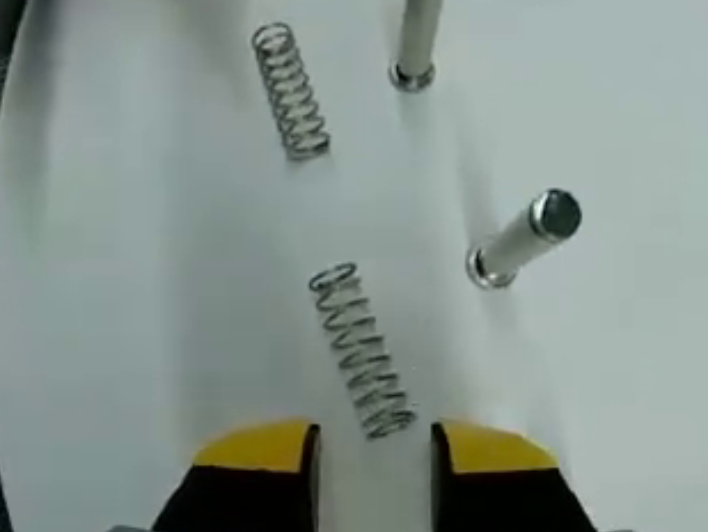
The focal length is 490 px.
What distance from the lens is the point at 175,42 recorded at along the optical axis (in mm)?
176

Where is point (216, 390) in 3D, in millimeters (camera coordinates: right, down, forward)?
(-43, 40, 147)

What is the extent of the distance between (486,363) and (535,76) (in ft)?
0.359

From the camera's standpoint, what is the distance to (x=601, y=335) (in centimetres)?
14.8

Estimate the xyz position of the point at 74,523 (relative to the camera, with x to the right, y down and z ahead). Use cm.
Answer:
(-10.0, 9.6, 13.7)

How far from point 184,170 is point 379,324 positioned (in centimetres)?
8.6

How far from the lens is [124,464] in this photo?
142 mm

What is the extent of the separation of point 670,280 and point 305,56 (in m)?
0.161

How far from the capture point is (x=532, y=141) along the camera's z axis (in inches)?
6.43

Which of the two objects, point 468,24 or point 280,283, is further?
point 468,24

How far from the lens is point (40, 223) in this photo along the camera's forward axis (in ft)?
0.527

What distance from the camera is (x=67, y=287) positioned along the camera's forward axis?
0.155 metres

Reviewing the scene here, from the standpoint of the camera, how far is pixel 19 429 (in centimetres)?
14.4

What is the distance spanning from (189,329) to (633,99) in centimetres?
19.0

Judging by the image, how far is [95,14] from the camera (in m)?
0.182

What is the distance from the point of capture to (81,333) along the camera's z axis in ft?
0.498

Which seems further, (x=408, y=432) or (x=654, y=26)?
(x=654, y=26)

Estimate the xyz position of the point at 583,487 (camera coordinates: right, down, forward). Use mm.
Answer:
(75, 75, 137)

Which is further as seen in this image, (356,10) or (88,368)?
(356,10)

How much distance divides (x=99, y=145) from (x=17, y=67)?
0.260ft
